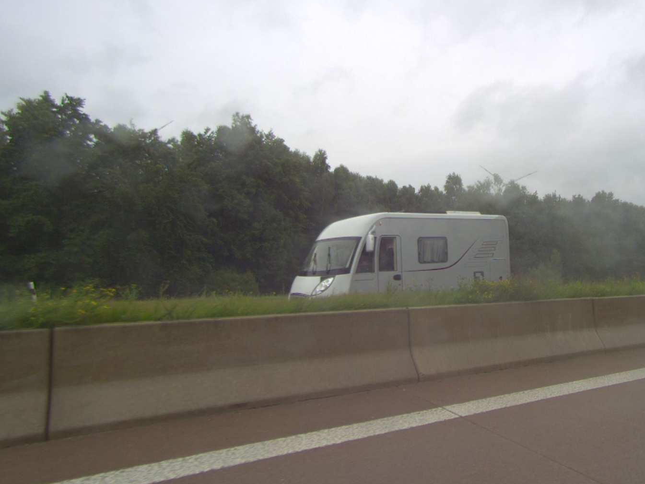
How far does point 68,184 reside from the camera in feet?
147

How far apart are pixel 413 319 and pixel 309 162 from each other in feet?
226

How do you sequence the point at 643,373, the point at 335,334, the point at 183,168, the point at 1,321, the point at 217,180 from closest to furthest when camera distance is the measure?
1. the point at 1,321
2. the point at 335,334
3. the point at 643,373
4. the point at 183,168
5. the point at 217,180

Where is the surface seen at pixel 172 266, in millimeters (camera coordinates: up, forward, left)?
(-1990, 41908, 12527)

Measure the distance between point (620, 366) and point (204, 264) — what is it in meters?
44.4

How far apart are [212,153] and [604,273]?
48.9 m

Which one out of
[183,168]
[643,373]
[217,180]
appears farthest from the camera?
[217,180]

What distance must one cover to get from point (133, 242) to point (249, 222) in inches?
512

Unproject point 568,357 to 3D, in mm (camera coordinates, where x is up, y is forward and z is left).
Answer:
(-1551, 6226, -3437)

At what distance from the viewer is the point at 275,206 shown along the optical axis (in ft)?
174

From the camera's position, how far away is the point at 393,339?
17.7ft

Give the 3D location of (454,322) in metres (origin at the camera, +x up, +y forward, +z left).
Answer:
(-0.98, 5.82, -1.67)

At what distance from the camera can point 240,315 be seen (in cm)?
487

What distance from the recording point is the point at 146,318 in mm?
4578

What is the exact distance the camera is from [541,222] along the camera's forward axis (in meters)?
12.9

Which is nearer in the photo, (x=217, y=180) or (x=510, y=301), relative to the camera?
(x=510, y=301)

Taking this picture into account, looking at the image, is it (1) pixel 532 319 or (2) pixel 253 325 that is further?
(1) pixel 532 319

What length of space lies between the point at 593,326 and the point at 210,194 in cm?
4658

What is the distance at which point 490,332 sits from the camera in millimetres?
6088

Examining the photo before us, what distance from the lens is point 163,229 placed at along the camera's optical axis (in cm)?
4068

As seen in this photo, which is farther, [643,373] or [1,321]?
[643,373]

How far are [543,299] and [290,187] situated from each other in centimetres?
5412

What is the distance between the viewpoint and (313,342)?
5031 mm
